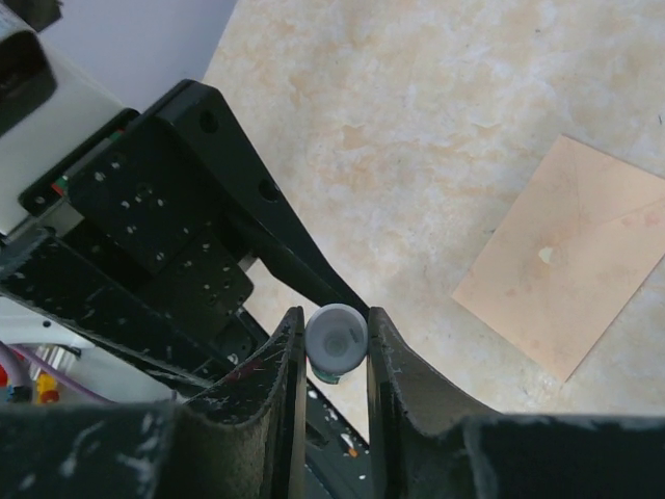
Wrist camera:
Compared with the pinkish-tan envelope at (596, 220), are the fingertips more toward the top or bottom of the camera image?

bottom

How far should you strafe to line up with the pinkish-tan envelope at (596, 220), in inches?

right: 7.4 in

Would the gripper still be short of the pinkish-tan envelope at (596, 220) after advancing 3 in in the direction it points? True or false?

true

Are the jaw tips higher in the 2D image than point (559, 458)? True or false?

true

